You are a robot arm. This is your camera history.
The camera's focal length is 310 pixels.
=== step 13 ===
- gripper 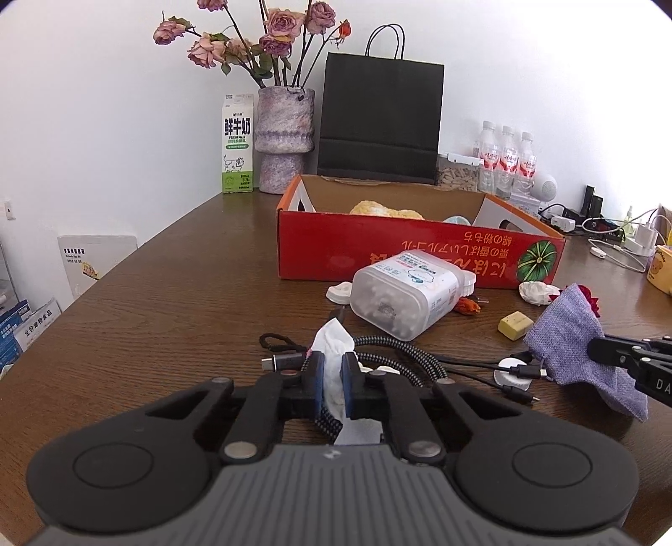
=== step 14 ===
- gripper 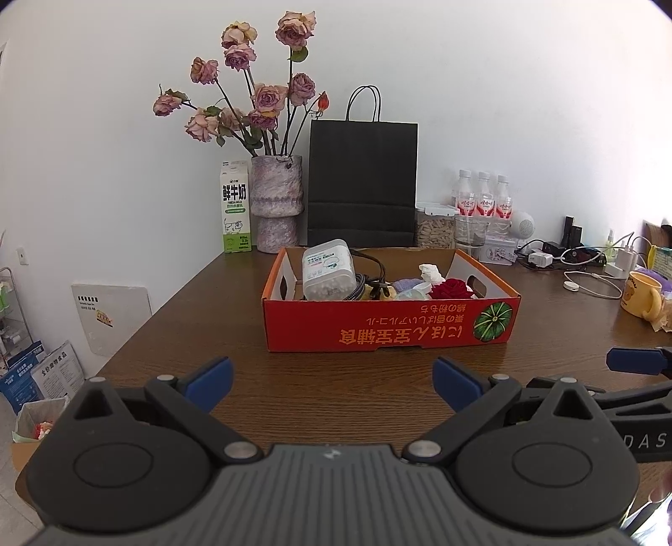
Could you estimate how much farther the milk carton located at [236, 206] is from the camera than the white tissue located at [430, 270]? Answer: 28.5 centimetres.
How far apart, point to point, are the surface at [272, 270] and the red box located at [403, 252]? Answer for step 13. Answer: 14.0 centimetres.
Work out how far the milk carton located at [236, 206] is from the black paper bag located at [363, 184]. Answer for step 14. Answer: 31.2 centimetres.
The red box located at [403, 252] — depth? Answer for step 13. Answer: 26.9 centimetres.
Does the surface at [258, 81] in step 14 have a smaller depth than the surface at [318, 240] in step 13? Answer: No.
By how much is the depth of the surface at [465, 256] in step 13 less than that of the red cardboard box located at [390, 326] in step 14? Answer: 6.0 centimetres.
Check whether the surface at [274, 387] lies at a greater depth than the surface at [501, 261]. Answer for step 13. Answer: No.
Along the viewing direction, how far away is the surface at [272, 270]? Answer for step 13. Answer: 32.9 centimetres.
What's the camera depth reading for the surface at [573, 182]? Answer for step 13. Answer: 70.2 centimetres.
